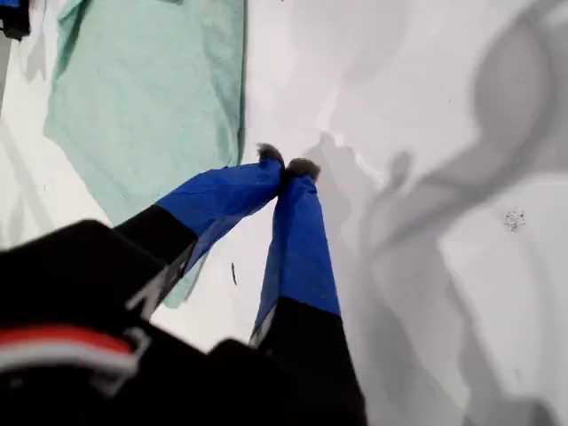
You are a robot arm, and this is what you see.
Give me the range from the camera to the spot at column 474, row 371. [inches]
7
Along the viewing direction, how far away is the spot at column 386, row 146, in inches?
7
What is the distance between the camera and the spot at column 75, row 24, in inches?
13
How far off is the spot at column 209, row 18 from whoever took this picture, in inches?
9
